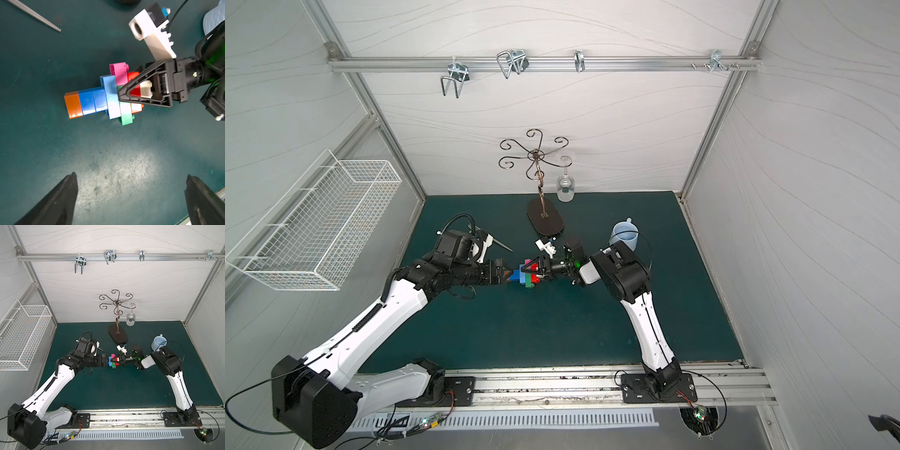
**Checking: how far is the spoon at pixel (28,10) from the point at (112,185)?
(A) 6.4 cm (B) 65.5 cm (C) 13.8 cm (D) 30.1 cm**
D

**Checking: how far is the point at (163,209) from the point at (44,168)?
(A) 24.8 cm (B) 13.5 cm**
A

**Checking: how far is the point at (113,220) from the point at (169,178)?
(A) 13.7 cm (B) 30.7 cm (C) 20.5 cm**
A

